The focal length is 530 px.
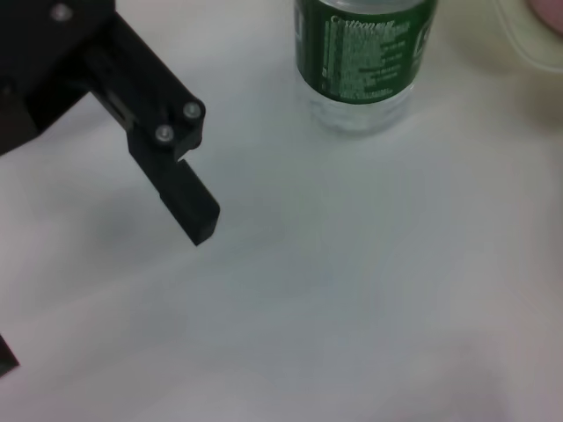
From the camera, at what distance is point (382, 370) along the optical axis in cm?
22.2

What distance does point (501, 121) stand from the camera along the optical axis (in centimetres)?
27.2

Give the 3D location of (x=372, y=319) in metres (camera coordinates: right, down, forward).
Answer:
(0.037, 0.047, 0.232)

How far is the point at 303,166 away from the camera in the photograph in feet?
0.871

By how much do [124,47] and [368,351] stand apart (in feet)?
0.501

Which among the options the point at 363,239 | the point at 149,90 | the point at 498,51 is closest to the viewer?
the point at 149,90

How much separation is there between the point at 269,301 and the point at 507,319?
0.102 m

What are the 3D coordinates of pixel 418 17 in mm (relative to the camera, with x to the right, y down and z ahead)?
(50, -74, 205)

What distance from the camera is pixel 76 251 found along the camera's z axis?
0.250m

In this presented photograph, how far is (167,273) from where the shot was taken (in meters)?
0.244

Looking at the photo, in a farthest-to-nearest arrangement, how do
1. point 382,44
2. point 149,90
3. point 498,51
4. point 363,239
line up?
1. point 498,51
2. point 363,239
3. point 382,44
4. point 149,90

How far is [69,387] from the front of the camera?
0.735ft

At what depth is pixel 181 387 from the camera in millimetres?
222

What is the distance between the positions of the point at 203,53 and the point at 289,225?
116mm

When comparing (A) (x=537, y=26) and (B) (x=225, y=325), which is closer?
(B) (x=225, y=325)

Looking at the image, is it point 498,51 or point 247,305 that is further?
point 498,51

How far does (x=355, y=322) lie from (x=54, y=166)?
0.549 feet

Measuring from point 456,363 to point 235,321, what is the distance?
0.310ft

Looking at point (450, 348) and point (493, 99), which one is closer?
point (450, 348)

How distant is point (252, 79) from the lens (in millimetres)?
289

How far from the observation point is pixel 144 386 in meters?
0.223

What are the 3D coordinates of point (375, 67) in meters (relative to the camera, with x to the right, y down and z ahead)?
(0.036, -0.060, 0.222)

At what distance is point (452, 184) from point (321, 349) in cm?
10.2
